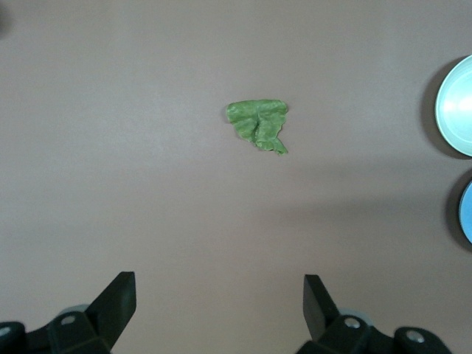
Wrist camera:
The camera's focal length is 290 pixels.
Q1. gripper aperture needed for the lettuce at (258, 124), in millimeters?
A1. 98 millimeters

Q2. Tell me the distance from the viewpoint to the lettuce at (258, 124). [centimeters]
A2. 56.7 centimeters

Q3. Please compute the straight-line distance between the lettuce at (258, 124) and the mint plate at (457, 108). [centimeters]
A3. 38.4 centimeters

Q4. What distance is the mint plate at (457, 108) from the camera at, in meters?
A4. 0.545 meters

